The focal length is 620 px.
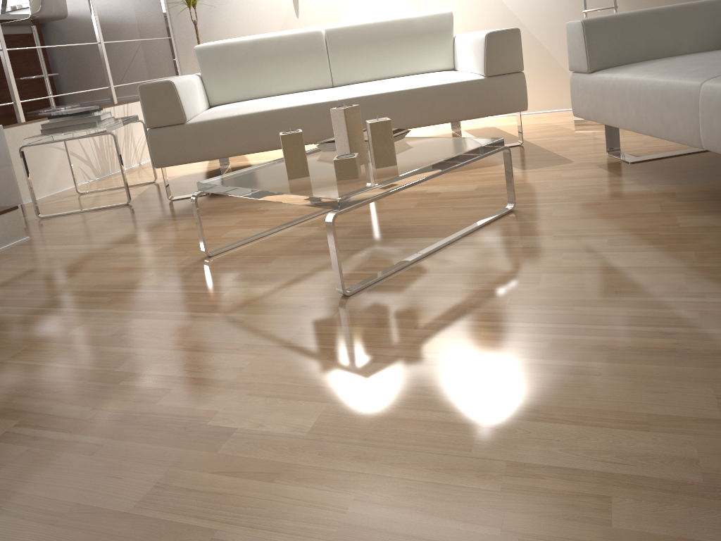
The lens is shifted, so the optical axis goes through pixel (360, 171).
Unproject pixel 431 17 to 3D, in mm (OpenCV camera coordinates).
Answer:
(400, -865, 3451)

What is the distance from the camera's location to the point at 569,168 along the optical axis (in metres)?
2.48

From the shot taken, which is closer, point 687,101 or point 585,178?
point 687,101

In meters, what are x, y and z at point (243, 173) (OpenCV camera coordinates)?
(-0.39, 0.01, 2.04)

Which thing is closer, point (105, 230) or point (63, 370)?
point (63, 370)

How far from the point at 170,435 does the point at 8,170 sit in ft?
8.27

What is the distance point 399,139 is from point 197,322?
1.00 meters

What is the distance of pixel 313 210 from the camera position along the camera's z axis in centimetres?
244

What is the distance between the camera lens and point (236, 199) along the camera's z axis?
2.83 metres

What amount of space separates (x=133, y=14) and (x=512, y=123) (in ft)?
10.3

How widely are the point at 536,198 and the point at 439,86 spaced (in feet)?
2.94

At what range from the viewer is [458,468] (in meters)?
0.89

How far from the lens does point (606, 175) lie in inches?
90.6

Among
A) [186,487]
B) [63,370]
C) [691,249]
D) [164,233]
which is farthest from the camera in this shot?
[164,233]

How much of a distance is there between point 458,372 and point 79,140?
345cm

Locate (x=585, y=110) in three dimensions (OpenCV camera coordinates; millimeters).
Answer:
(883, -239, 2419)

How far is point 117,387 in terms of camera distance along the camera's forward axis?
4.16 ft

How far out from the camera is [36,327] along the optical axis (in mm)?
1657

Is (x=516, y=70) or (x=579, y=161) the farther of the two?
(x=516, y=70)

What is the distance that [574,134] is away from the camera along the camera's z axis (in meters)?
3.16

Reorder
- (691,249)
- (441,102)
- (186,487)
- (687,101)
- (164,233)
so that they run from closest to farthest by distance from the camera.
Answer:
(186,487) < (691,249) < (687,101) < (164,233) < (441,102)

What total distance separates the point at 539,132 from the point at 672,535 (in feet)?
9.13

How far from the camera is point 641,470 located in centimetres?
83
